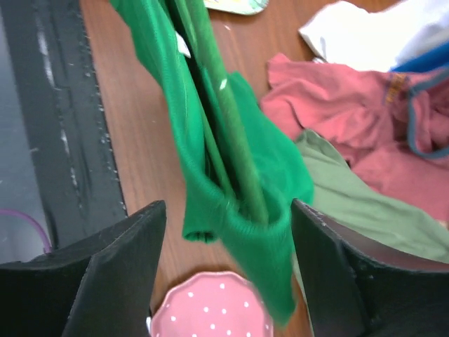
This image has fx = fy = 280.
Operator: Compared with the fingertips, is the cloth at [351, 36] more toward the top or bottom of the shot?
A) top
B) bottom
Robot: A) top
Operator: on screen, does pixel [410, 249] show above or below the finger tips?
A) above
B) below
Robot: B) below
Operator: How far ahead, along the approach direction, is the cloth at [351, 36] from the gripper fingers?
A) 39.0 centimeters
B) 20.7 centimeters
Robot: A) 39.0 centimeters
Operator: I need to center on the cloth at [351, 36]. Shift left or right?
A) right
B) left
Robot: A) right
